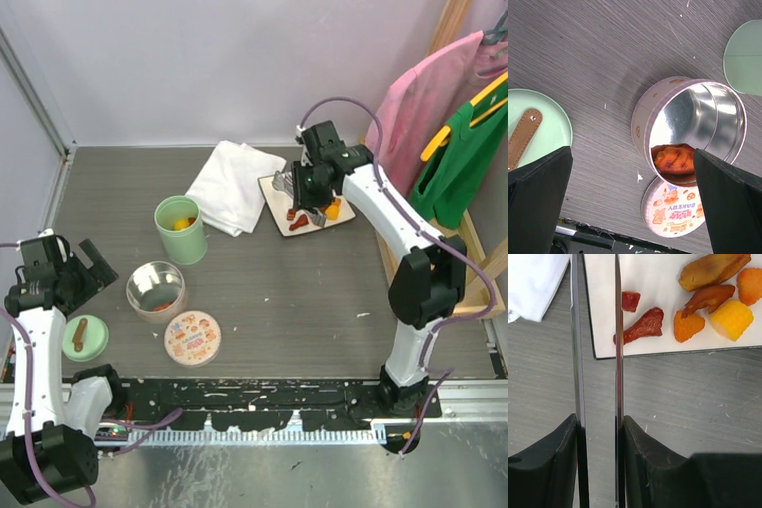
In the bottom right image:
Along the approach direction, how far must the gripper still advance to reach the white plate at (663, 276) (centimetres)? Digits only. 17.3
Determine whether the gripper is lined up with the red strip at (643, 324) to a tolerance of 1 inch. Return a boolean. false
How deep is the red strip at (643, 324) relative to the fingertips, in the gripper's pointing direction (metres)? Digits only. 0.134
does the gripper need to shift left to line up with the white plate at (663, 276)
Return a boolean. false
